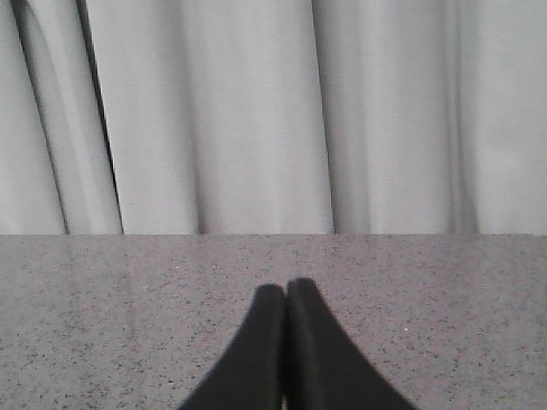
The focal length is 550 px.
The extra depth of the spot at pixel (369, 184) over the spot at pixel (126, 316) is 5.3 inches.
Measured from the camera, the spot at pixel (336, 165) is 25.4 inches away.
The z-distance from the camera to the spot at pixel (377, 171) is 24.7 inches.
